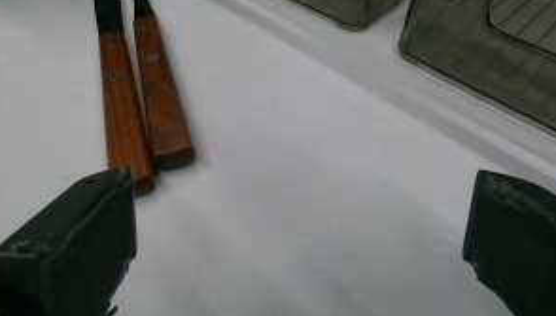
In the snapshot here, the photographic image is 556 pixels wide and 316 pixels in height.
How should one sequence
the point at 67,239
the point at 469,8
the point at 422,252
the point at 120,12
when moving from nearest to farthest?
the point at 67,239 < the point at 422,252 < the point at 469,8 < the point at 120,12

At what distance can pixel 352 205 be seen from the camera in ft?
0.49

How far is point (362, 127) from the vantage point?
0.576ft

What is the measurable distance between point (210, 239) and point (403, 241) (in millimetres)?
66

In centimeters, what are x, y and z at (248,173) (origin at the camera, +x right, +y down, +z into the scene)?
(-1.2, 0.6, 15.9)

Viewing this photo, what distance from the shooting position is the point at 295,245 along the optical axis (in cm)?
14.1

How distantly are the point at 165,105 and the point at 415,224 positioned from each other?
10.7cm

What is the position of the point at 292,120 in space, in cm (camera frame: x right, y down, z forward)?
(0.6, -1.6, 17.8)

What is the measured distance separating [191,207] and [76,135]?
0.211 feet

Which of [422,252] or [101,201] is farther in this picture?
[422,252]

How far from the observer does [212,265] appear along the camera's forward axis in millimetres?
135

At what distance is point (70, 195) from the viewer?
0.08 metres

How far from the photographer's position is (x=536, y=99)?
17.1cm

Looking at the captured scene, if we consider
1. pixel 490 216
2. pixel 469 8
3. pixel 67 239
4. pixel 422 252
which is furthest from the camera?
pixel 469 8

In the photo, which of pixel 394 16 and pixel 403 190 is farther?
pixel 394 16

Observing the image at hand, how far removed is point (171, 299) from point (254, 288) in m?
0.03

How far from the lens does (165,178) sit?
157 millimetres

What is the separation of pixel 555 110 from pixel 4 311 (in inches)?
7.52

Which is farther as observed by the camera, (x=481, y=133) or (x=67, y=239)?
(x=481, y=133)

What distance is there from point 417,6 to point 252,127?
0.09 m

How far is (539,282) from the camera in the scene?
0.244 ft

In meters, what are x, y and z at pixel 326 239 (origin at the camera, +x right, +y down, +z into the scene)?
(0.016, 0.028, 0.142)

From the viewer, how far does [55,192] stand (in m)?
0.15
